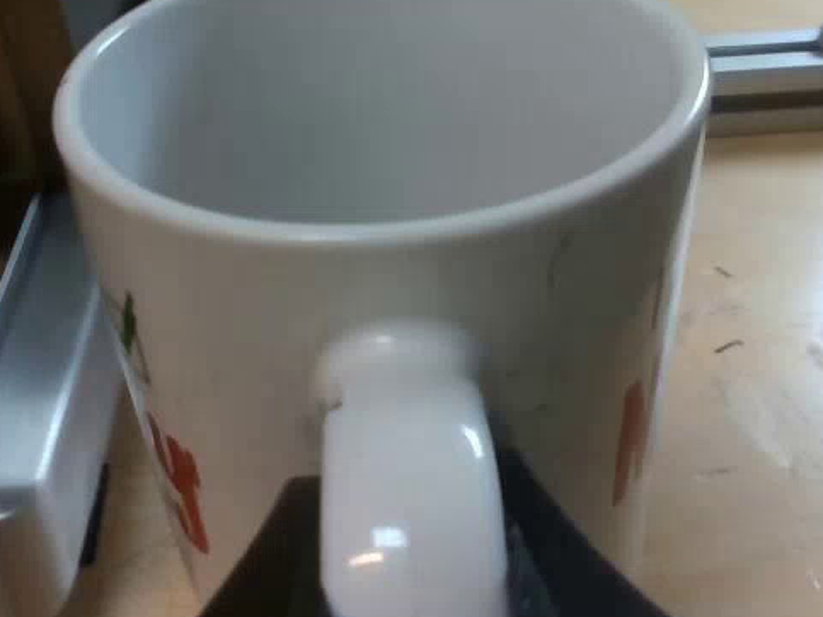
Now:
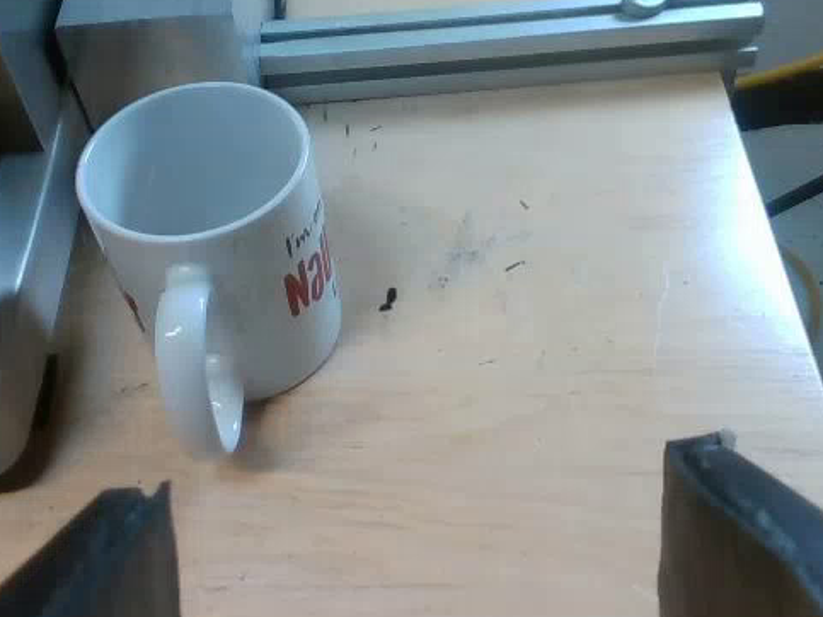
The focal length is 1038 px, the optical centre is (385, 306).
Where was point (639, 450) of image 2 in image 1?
out of view
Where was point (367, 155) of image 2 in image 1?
hidden
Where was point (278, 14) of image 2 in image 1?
hidden
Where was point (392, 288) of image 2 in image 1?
hidden
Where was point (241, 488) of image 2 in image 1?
out of view
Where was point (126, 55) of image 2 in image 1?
hidden
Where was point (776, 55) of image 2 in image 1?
out of view
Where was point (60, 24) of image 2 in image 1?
hidden
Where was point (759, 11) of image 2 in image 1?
out of view
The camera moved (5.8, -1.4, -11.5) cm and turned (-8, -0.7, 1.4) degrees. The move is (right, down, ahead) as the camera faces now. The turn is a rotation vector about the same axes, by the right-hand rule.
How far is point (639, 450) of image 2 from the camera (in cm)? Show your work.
In image 1: out of view, so can't triangulate
Depth by eye ~ 38.1 cm
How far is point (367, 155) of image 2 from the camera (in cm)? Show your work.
In image 1: hidden, so can't triangulate
Depth by eye ~ 49.5 cm
